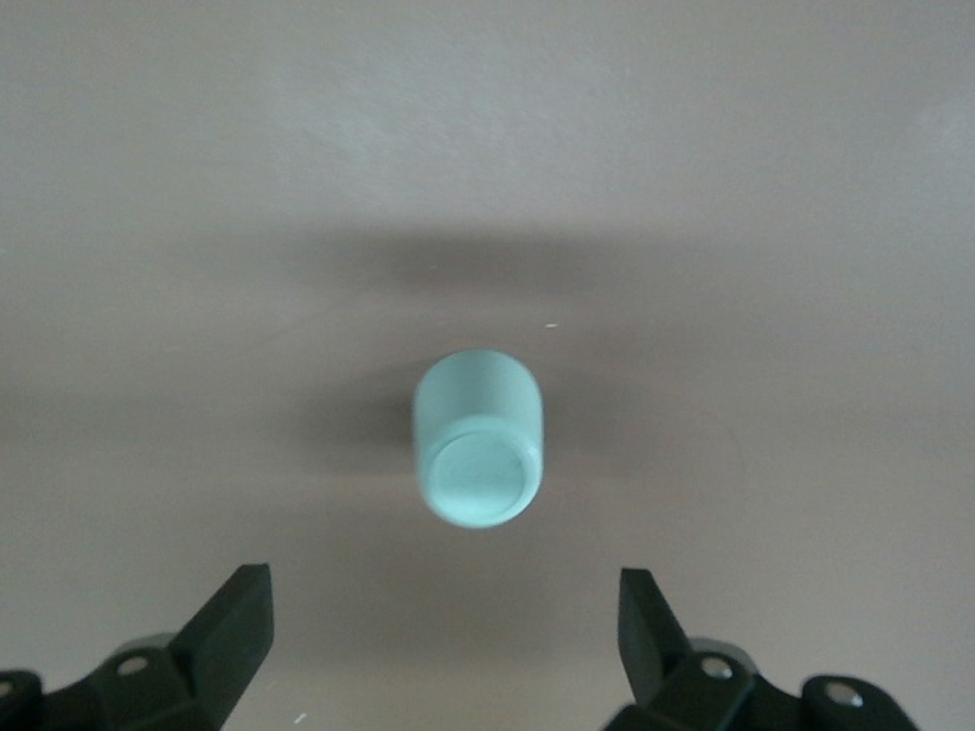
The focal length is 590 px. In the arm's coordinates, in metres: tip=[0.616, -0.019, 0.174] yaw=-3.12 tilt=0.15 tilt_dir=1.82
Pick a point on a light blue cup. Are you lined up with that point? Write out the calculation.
Light blue cup: at (479, 399)
Going straight down, the gripper lands at: (456, 449)
Error right in the picture ≈ 0.011 m
Error up in the picture ≈ 0.012 m
Picture right, in the arm's axes = (cos(yaw), sin(yaw)) = (cos(-3.12), sin(-3.12)) = (-1.000, -0.022)
Picture up, in the arm's axes = (-sin(yaw), cos(yaw)) = (0.022, -1.000)
Move = error right × picture right + error up × picture up = 0.011 × (-1.000, -0.022) + 0.012 × (0.022, -1.000) = (-0.011, -0.012) m
Target = tip + move = (0.616, -0.019) + (-0.011, -0.012) = (0.605, -0.031) m
Distance to move = √((-0.011)² + (-0.012)²) = 0.016 m
Lined up (within 0.02 m)? 0.016 < 0.02, so yes
